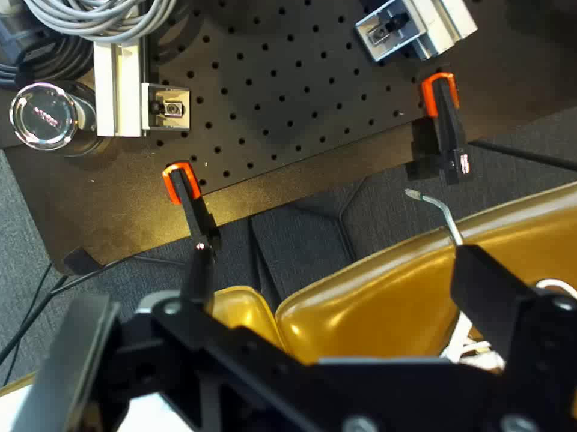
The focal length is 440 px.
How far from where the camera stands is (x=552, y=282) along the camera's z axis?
523mm

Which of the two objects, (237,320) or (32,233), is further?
(32,233)

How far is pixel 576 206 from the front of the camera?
0.521 meters

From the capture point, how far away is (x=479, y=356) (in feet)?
1.731

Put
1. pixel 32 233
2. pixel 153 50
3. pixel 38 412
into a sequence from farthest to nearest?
pixel 32 233
pixel 153 50
pixel 38 412

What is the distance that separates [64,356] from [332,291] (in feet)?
1.422

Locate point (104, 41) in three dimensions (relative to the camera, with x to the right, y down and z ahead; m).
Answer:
(-0.167, -0.159, 0.390)

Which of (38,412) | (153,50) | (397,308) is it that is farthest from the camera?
(397,308)

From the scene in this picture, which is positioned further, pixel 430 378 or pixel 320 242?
pixel 320 242

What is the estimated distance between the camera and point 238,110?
1.490 ft

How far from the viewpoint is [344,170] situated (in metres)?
0.483

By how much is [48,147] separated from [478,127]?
1.428ft

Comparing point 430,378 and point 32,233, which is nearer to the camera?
point 430,378

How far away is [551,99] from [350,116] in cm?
21.8

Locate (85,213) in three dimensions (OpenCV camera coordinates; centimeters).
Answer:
(-21.9, -0.3, 46.1)

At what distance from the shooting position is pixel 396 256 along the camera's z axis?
528 millimetres

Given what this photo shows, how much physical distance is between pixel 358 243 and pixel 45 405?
1.339 meters

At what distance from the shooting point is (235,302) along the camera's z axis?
474 millimetres

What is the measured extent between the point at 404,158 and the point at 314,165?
0.097 metres

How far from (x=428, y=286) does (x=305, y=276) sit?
2.903ft

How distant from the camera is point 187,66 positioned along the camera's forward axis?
441 millimetres

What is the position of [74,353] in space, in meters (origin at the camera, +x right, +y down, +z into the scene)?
(-0.046, 0.030, 0.092)

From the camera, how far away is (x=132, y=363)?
0.335 feet
